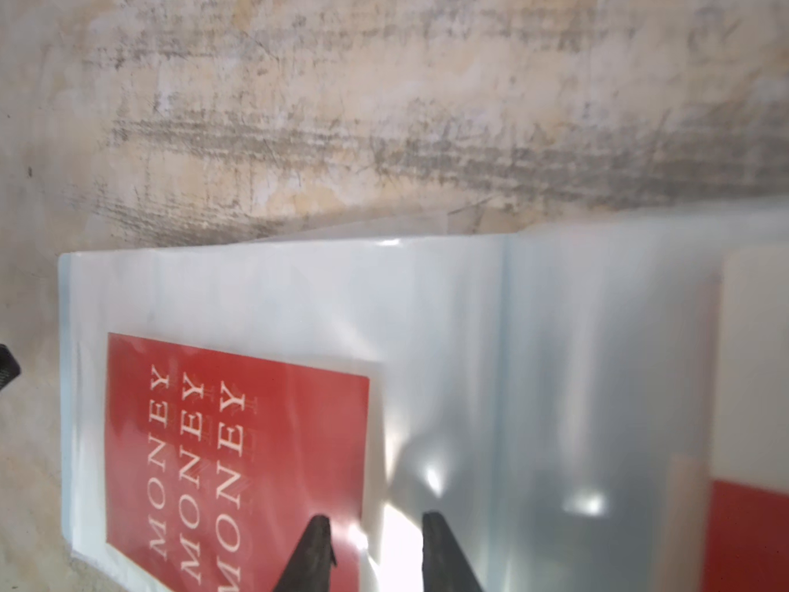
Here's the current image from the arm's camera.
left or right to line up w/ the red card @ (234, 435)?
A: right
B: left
B
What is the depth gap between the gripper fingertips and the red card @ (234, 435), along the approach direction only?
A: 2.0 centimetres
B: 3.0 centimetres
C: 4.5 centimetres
C
